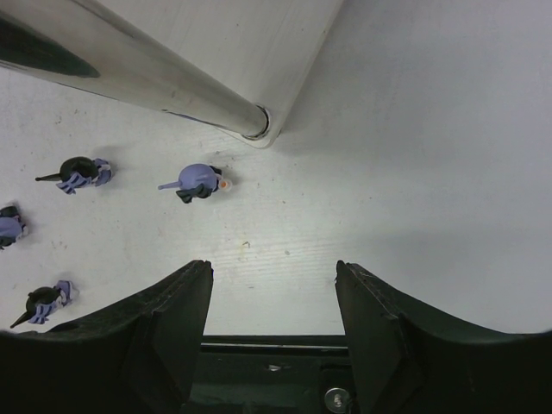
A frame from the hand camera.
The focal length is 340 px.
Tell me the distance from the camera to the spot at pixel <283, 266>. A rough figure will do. About 36 centimeters from the camera.
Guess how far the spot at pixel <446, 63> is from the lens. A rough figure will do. Roughly 31 centimeters from the viewpoint.
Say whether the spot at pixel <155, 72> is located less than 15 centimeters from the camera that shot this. yes
